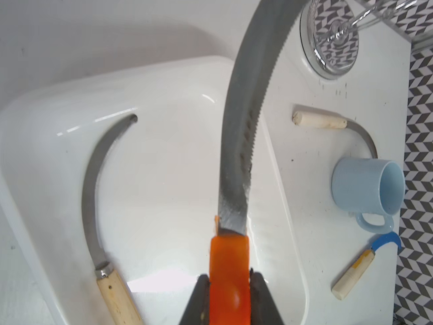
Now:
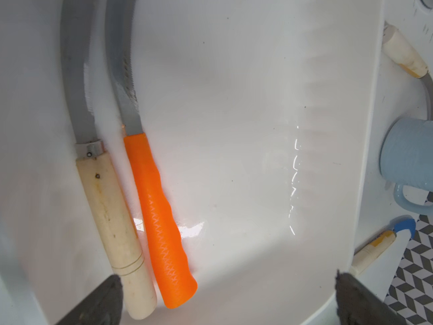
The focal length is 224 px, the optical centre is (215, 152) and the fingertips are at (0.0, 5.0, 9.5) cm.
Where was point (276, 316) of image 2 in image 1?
out of view
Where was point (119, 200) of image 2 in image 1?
[125, 298]
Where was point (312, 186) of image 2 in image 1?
[269, 243]
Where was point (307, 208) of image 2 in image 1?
[271, 258]
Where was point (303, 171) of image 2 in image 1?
[259, 231]
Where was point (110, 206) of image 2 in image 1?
[120, 304]
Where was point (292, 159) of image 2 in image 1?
[248, 224]
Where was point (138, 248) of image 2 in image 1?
out of view
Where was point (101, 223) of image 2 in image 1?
[115, 316]
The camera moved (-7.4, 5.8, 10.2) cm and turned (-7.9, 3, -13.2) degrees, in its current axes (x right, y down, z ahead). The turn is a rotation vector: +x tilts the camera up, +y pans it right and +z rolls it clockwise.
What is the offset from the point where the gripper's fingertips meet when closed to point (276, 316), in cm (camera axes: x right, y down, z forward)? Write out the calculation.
In image 1: out of view, so can't triangulate
Estimated depth: about 22.4 cm
Right of the camera: about 6.0 cm
Down from the camera: about 15.4 cm
Offset = (right, down, depth) - fingertips = (6.0, 15.4, 22.4) - (0.0, 5.0, 9.5) = (6.0, 10.4, 12.9) cm
Between the fingers? no
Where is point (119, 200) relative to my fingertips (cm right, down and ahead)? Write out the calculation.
In image 1: (125, 298)
Lens distortion: small, but non-square pixels can throw off triangulation
Estimated depth: about 16.0 cm
Right of the camera = (x - centre x) * depth / focal length = (119 - 215) * 16.0 / 224 = -6.9 cm
Down from the camera = (y - centre y) * depth / focal length = (200 - 152) * 16.0 / 224 = 3.4 cm
Offset = (right, down, depth) - fingertips = (-6.9, 3.4, 16.0) - (0.0, 5.0, 9.5) = (-6.9, -1.6, 6.5) cm
Between the fingers? no
